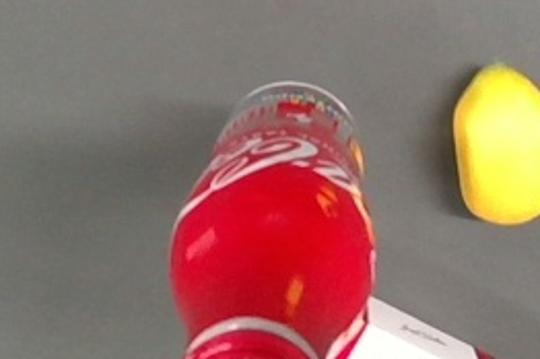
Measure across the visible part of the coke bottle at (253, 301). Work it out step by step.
Real size: about 4.3 cm
Edge pixels: (174, 296), (363, 308)
Apparent size = sqrt((363 - 174)^2 + (308 - 296)^2) = 189 px
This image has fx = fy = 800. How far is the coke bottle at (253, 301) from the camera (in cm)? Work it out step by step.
Distance from the camera = focal length * real size / apparent size = 800 * 4.3 / 189 = 18.2 cm
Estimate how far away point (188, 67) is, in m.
0.429
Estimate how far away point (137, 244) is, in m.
0.455
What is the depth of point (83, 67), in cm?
42.9
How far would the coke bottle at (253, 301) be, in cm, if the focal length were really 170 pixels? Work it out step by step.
Distance from the camera = focal length * real size / apparent size = 170 * 4.3 / 189 = 3.9 cm
